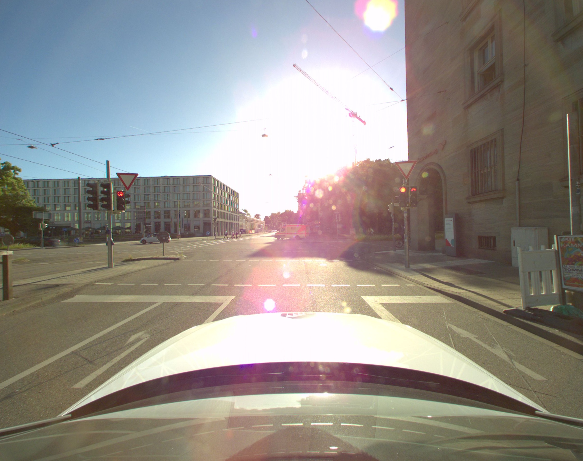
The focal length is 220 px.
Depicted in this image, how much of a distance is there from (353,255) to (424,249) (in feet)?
14.9

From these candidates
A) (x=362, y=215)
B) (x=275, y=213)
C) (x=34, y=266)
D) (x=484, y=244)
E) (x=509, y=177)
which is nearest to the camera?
(x=509, y=177)

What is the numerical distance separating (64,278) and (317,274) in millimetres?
8348

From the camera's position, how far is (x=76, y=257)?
14.6 m

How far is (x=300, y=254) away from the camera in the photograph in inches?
543

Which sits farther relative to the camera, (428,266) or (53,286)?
(428,266)

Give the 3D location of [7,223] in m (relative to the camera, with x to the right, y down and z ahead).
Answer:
(-48.40, -0.97, 36.60)

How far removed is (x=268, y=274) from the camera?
7.81m

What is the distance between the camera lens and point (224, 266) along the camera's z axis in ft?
30.6

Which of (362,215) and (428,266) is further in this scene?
(362,215)

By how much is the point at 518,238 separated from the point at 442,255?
358cm

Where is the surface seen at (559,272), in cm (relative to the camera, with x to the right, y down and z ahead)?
(438, 70, 362)

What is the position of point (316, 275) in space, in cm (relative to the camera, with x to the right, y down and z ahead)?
(71, 158, 752)

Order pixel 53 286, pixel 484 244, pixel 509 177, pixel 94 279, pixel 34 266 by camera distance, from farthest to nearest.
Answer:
pixel 34 266
pixel 484 244
pixel 509 177
pixel 94 279
pixel 53 286

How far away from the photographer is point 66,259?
13180 mm

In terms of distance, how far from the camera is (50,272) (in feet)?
29.4

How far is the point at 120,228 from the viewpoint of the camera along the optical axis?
79648 millimetres

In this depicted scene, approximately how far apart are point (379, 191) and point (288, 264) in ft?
138

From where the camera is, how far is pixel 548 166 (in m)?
6.42

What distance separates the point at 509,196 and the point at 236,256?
502 inches

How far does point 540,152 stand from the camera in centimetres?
665

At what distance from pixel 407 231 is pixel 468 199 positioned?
8406 millimetres

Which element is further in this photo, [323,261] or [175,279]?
[323,261]
